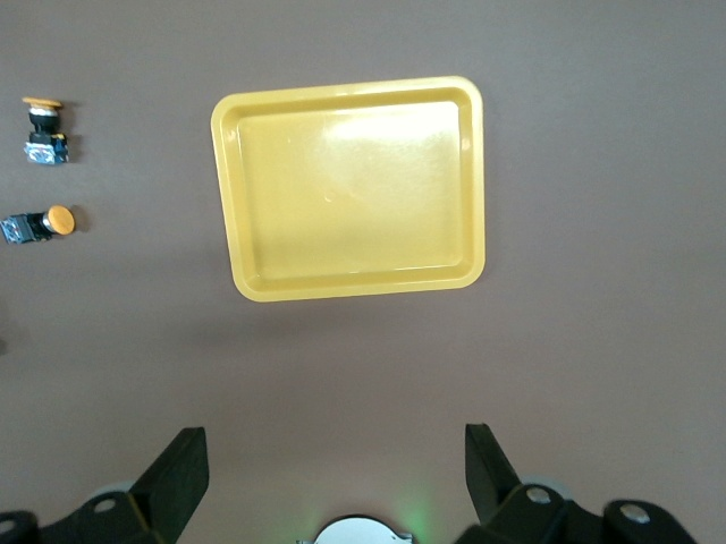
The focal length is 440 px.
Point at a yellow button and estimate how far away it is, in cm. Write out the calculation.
Position in the image: (61, 221)
Edges: (60, 205), (60, 234)
Apparent span = 234 − 205 = 29 px
Actual span ≈ 3.7 cm
Distance from the camera = focal length × actual span / apparent span = 440 × 3.7 / 29 = 56.1 cm
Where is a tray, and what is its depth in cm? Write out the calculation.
Position in the image: (352, 184)
Edges: (222, 200), (483, 179)
Apparent span = √((483 − 222)² + (200 − 179)²) = 262 px
Actual span ≈ 33.1 cm
Distance from the camera = focal length × actual span / apparent span = 440 × 33.1 / 262 = 55.6 cm
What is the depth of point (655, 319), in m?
0.612
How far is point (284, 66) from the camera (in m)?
0.542
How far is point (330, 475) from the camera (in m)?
0.680
